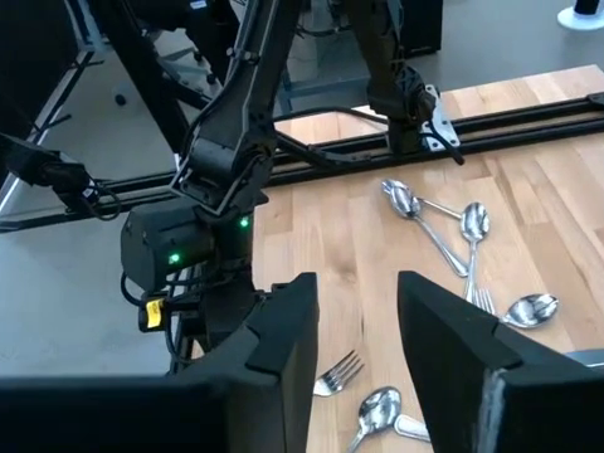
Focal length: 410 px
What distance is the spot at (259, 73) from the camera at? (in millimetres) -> The distance between the lens and the spot at (259, 73) is 369 mm.
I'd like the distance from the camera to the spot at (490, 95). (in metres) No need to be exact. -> The depth of the spot at (490, 95) is 0.77 m.
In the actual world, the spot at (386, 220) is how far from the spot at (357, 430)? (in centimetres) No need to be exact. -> A straight line from the spot at (386, 220) to the spot at (357, 430) would be 30 cm long.
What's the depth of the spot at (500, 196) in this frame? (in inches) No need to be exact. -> The estimated depth of the spot at (500, 196) from the camera is 24 in.
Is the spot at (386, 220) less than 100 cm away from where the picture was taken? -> Yep.
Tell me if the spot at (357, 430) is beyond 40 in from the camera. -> Nope.
